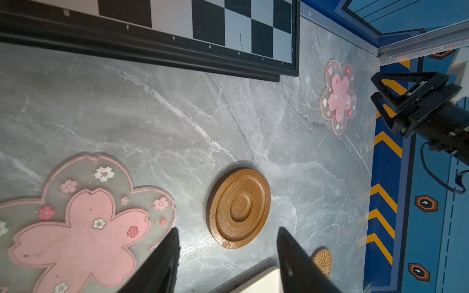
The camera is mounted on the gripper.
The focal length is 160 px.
Q1. The brown round coaster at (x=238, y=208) is on the left or the right of the end effector?
A1. right

Q2. How far forward until the jaws are level with the brown round coaster? In millimetres, please. Just the number.
A2. 116

